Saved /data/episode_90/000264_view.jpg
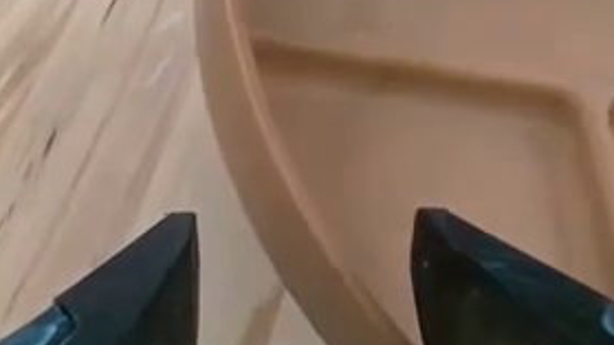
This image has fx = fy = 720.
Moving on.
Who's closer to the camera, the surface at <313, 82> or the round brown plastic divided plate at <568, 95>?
surface at <313, 82>
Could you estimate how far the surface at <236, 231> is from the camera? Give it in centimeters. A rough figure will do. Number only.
19
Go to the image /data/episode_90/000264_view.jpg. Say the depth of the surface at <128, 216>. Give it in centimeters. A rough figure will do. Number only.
19
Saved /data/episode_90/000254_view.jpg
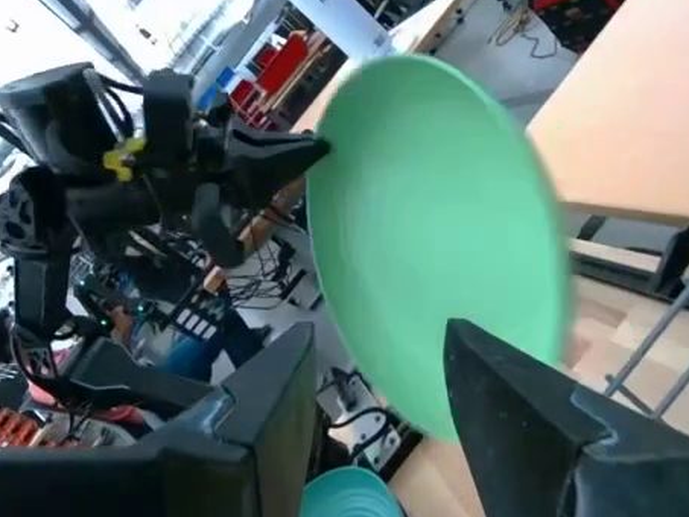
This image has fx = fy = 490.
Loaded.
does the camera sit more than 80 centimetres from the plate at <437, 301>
No
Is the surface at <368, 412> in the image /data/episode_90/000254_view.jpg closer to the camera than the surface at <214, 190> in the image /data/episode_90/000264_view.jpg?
No
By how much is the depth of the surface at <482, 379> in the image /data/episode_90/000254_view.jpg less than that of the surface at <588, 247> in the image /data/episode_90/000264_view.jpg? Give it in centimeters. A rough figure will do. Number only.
7
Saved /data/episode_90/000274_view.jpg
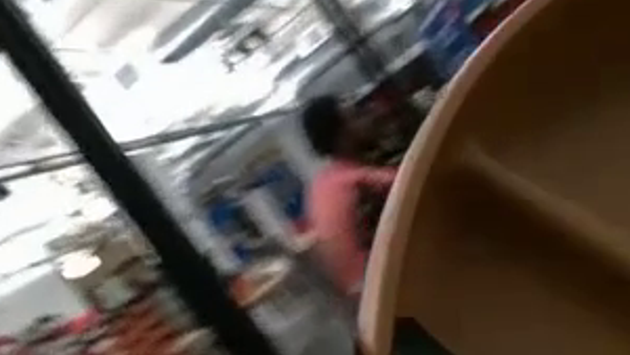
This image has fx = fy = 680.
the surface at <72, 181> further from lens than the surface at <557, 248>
Yes
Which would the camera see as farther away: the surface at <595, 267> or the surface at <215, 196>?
surface at <215, 196>
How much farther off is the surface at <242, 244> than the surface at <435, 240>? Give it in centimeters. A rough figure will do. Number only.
405
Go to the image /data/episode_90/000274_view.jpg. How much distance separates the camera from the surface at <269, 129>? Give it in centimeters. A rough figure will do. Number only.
471
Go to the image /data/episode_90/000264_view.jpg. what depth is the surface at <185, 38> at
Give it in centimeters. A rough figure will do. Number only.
22
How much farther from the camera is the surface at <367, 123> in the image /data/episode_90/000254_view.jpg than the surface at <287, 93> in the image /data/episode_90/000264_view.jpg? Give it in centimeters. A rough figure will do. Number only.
24
